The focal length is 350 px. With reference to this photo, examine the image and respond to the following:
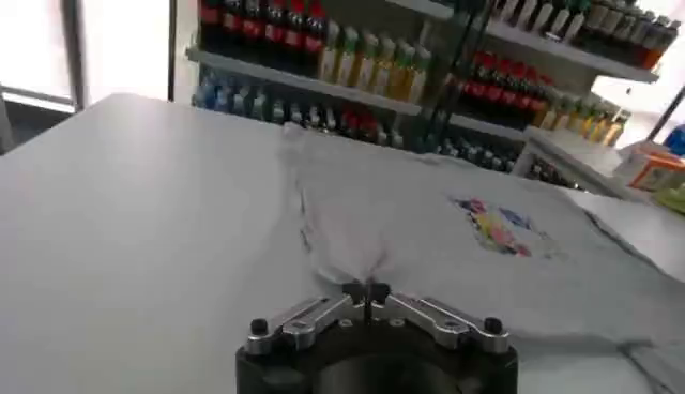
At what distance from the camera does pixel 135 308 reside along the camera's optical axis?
0.835ft

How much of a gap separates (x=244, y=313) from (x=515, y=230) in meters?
0.423

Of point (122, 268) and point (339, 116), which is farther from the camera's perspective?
point (339, 116)

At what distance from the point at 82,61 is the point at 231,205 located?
190.5 centimetres

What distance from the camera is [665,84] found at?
1.909m

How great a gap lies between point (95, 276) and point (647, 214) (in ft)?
3.332

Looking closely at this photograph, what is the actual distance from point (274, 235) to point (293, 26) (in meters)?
1.086

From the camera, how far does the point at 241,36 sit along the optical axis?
4.018 ft

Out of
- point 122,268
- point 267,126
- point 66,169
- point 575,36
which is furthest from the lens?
point 575,36

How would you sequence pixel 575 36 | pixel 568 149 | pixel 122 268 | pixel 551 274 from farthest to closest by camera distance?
1. pixel 575 36
2. pixel 568 149
3. pixel 551 274
4. pixel 122 268

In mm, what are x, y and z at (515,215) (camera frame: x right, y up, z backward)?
(281, -23, -576)

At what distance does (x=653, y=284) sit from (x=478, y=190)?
0.276 metres

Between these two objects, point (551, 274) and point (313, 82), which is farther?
point (313, 82)

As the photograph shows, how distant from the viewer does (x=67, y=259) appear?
0.901 ft

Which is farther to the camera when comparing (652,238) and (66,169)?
(652,238)

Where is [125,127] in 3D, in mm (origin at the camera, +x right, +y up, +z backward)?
(-300, 101, -483)

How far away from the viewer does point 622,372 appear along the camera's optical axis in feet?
1.117

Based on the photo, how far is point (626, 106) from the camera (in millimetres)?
1865

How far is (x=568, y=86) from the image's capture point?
5.917ft

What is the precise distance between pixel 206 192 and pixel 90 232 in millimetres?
123

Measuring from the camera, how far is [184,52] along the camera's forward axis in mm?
1223

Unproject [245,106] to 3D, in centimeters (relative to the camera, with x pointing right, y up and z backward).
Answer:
(-37.1, 36.0, -133.8)

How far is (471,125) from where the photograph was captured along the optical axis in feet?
4.810
